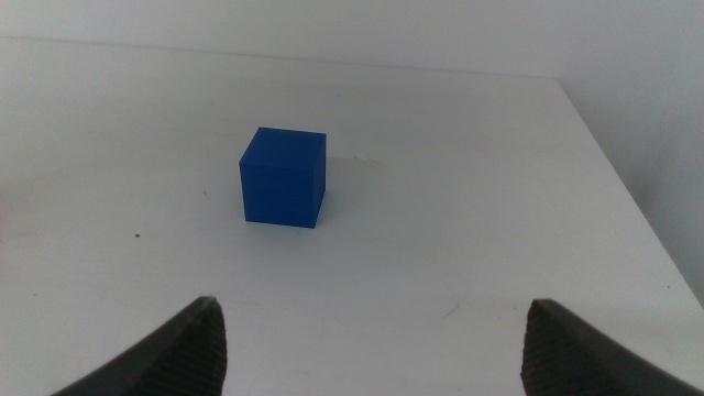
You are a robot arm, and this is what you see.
does the spot at column 230, row 86 sit further than 25 cm away from the lens
True or false? -> True.
If you stretched a string from the spot at column 122, row 290 straight to the spot at column 393, row 284, how long would it be in cm? A rough figure will do. Leave out the unit. -> 17
Answer this for the image: the spot at column 122, row 290 closer to the camera than the spot at column 72, row 135? True or false? -> True.
Let me know the depth of the spot at column 116, row 61. I need it in cm. A rough figure will do. Leave out the unit. -> 58
depth of the spot at column 664, row 275
I need it in cm. A rough figure will do. Leave out the unit. -> 35
Work out how far the spot at column 176, row 328 is from the spot at column 230, row 86. I need it in cm. A rough figure will do. Leave out the unit. -> 49
What distance separates the spot at column 393, row 284 from the camera in cm? A rough figure will do. Leave out the unit. -> 33
